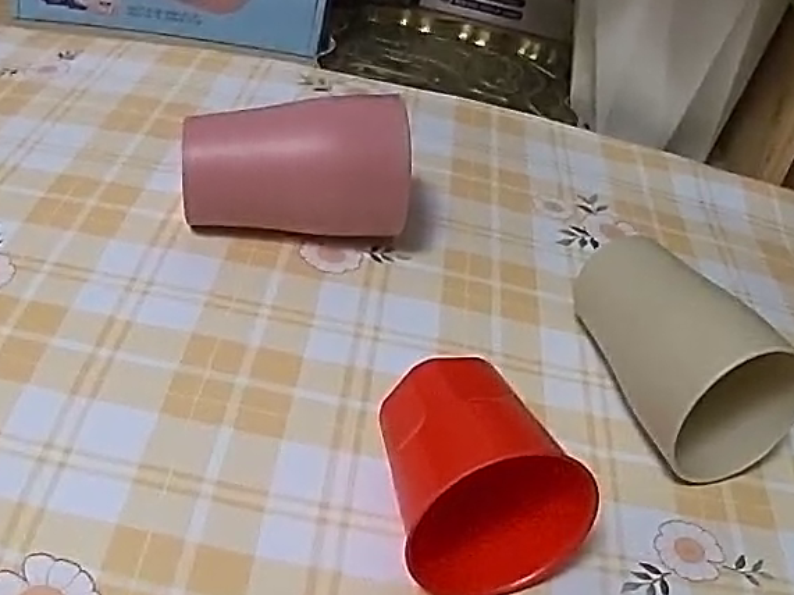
If the robot turns its camera a little to the right, does the beige cup located at <732, 408> move toward the middle of the view?

Yes

Which way should the wrist shift in the image, right or left, to go from hovering above the red cup located at <492, 502> to hovering above the beige cup located at <732, 408>?

Right

Looking at a see-through print of this image from the printed side, is the red cup located at <492, 502> to the left or right of the pink cup located at <323, 163>?

Right

